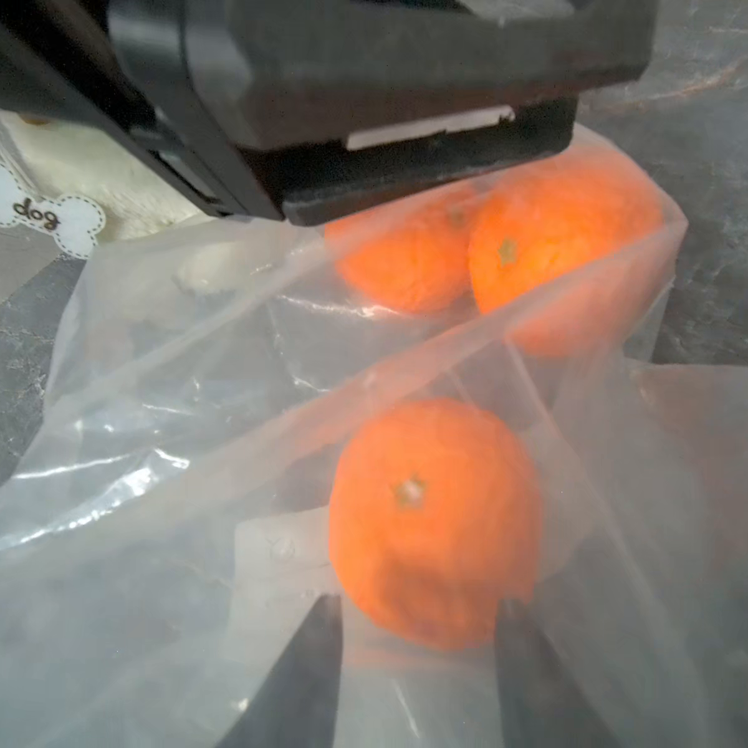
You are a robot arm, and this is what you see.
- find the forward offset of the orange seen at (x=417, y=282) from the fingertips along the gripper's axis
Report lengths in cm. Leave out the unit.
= 9.5
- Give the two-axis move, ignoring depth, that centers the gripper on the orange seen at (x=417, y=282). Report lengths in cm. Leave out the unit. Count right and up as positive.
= [-0.4, 4.6]
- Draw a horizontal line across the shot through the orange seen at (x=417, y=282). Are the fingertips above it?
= no
